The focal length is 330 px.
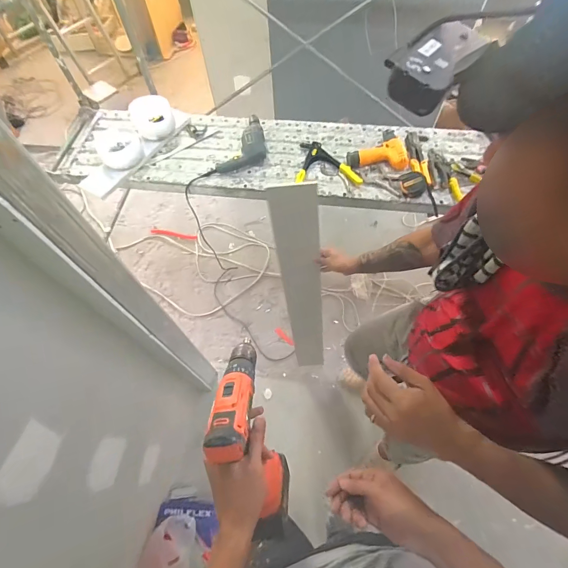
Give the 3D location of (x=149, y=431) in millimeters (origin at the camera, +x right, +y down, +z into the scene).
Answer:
(-468, 511, 1154)

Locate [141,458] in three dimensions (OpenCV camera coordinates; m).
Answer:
(-0.485, 0.593, 1.134)

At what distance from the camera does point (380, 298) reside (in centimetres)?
177.9

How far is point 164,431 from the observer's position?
1.258 m

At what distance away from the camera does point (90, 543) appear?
901 millimetres

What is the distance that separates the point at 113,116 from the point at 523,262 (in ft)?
4.762

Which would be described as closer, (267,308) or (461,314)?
(461,314)

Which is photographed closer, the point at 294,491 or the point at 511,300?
the point at 511,300

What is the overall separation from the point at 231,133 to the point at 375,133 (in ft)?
1.733

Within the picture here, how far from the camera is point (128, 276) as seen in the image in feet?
2.582

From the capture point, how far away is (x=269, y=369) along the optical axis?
162.5cm

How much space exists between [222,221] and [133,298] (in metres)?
1.287

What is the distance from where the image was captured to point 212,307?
1.887 meters

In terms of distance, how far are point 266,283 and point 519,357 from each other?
150.2 cm

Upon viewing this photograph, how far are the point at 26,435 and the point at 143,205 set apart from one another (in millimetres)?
1650

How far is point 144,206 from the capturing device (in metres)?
2.069

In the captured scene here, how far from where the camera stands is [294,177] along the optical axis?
1.137 m

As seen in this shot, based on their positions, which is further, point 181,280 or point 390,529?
point 181,280

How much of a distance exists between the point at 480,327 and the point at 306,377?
120.8 cm

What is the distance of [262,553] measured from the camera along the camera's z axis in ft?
2.098

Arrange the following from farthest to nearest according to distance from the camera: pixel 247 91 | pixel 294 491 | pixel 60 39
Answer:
pixel 60 39 → pixel 247 91 → pixel 294 491

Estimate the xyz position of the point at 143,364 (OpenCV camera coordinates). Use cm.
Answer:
(-44.7, 25.5, 105.8)

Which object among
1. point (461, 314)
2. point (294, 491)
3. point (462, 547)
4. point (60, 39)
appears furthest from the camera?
point (60, 39)
